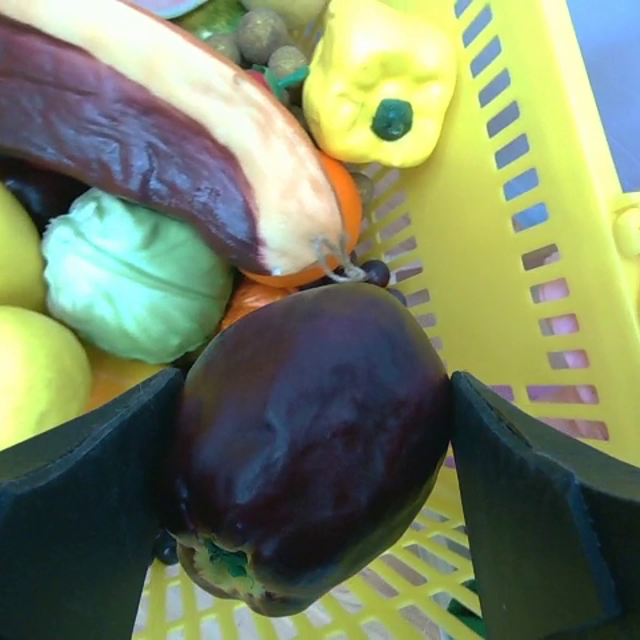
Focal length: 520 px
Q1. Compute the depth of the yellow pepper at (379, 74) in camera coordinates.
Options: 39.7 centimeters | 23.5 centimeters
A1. 23.5 centimeters

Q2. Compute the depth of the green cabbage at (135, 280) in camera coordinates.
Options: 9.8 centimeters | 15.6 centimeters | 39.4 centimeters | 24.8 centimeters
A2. 24.8 centimeters

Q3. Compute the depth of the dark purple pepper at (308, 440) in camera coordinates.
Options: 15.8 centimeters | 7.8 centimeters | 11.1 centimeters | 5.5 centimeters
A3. 11.1 centimeters

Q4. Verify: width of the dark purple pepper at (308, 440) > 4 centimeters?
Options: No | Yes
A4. Yes

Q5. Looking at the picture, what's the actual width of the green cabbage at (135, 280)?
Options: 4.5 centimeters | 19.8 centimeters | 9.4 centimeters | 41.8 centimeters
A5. 9.4 centimeters

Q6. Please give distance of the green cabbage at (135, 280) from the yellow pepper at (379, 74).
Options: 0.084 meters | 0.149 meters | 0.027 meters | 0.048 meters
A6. 0.149 meters

